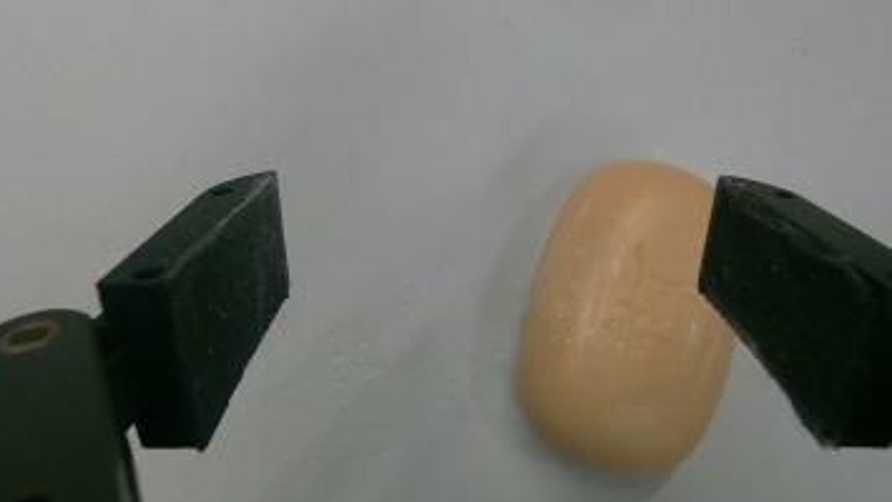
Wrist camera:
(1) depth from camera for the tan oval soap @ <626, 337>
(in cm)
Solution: approximately 14.5 centimeters
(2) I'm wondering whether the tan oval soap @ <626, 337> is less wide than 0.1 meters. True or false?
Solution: true
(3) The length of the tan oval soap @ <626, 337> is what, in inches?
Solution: approximately 3.5 inches
